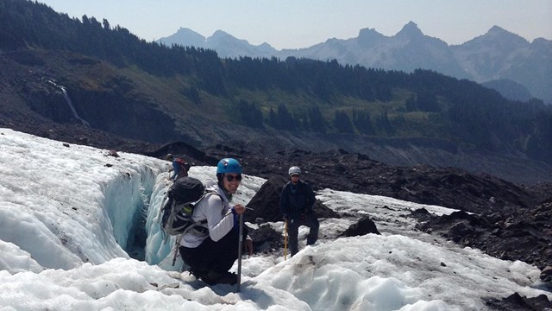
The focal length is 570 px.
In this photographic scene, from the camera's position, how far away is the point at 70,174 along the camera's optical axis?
18.3 meters

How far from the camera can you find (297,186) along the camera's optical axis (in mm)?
17422

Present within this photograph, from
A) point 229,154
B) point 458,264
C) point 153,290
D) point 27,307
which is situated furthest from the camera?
point 229,154

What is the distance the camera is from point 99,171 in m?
20.5

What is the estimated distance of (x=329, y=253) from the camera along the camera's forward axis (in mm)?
12523

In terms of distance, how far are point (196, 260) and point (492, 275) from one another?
9109 mm

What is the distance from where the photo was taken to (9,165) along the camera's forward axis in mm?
16031

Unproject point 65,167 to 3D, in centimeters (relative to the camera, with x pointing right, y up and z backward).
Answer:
(-714, -39, -1917)

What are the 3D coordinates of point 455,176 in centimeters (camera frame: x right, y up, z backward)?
(1775, -209, -5591)

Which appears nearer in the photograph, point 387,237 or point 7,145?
point 387,237

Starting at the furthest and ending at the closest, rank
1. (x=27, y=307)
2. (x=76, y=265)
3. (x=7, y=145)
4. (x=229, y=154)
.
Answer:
(x=229, y=154)
(x=7, y=145)
(x=76, y=265)
(x=27, y=307)

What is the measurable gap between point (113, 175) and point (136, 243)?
11.3 ft

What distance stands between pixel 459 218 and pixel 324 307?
593 inches

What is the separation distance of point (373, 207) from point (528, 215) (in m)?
7.82

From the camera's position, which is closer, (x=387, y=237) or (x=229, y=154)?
(x=387, y=237)

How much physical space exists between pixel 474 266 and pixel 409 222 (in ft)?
38.9

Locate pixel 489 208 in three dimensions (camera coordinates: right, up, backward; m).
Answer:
(18.54, -4.61, -49.19)

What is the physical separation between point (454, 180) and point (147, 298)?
51461 mm

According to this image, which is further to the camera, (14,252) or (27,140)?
(27,140)

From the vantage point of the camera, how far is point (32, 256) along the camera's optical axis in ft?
36.8

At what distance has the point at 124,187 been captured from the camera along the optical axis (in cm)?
2172

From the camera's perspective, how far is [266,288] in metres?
9.47

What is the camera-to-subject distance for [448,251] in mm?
15984
